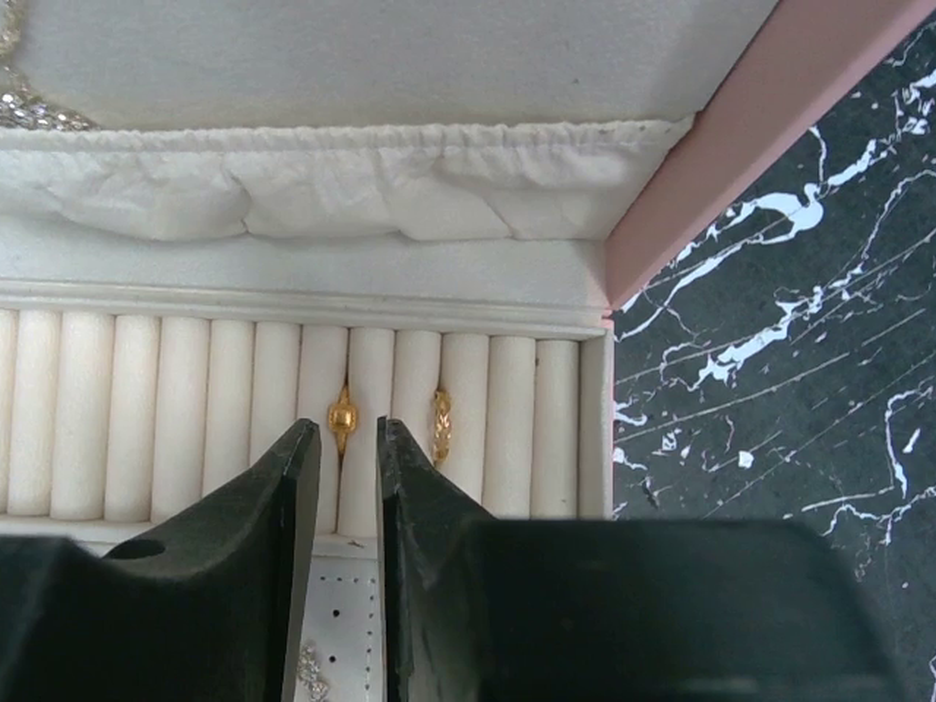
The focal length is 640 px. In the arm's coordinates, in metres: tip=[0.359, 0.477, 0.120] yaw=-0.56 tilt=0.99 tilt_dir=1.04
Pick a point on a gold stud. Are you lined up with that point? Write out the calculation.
Gold stud: at (342, 413)
Going straight down, the gripper lands at: (351, 432)
Gap right in the image ~ -0.002 m
Gap up in the image ~ 0.006 m
Image right, in the arm's axes = (cos(yaw), sin(yaw)) = (cos(-0.56), sin(-0.56)) = (0.847, -0.531)
Image up, in the arm's axes = (-sin(yaw), cos(yaw)) = (0.531, 0.847)
Move = gap right * image right + gap up * image up = -0.002 * (0.847, -0.531) + 0.006 * (0.531, 0.847) = (0.001, 0.006) m
Goal = tip + move = (0.359, 0.477) + (0.001, 0.006) = (0.360, 0.483) m
Length of the move = sqrt(0.001**2 + 0.006**2) = 0.006 m
Lined up (within 0.02 m)? 0.006 < 0.02, so yes
